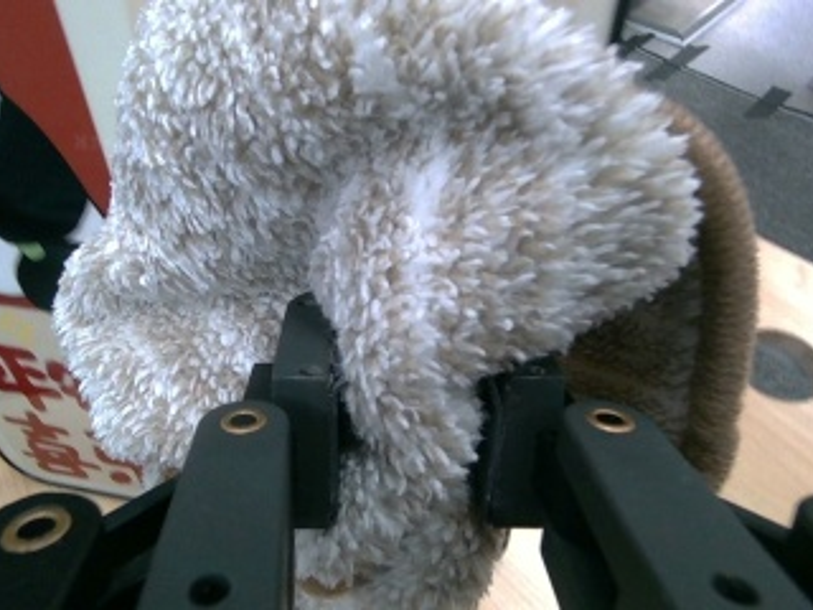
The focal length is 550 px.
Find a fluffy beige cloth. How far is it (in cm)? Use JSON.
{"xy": [407, 158], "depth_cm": 7.4}
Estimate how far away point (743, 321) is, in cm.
8.0
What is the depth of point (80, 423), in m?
0.289
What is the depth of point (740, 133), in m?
1.293
